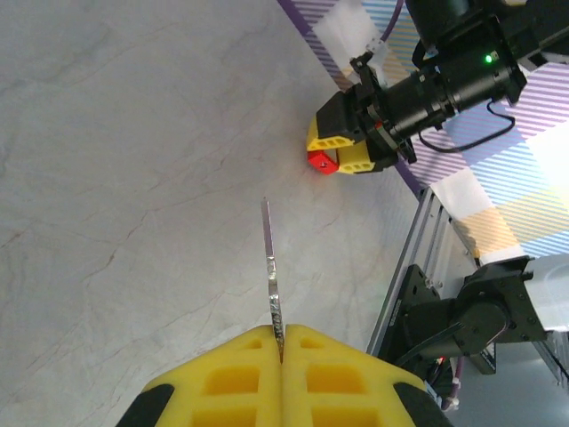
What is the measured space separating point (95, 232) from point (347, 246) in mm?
271

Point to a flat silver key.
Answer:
[271,285]

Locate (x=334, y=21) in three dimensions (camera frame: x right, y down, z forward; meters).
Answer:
(0.092, -0.322, 0.579)

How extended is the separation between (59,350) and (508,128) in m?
0.626

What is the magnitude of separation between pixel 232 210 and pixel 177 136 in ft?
0.267

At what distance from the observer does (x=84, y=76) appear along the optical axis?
0.887 ft

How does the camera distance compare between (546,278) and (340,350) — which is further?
(546,278)

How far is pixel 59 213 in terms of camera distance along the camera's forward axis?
22.3cm

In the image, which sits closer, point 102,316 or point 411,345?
point 102,316

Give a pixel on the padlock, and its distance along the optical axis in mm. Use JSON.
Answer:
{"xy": [322, 163], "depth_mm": 410}

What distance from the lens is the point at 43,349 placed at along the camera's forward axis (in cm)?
19.2

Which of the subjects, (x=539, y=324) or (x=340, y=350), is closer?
(x=340, y=350)

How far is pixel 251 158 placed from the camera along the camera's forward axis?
35.9 centimetres

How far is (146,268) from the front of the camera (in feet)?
0.810

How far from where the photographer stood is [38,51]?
0.254m

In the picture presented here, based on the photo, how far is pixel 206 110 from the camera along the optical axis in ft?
1.127

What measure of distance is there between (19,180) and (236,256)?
163 mm

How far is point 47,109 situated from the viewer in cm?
24.2

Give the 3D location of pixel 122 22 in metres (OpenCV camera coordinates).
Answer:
(-0.143, -0.175, 0.314)
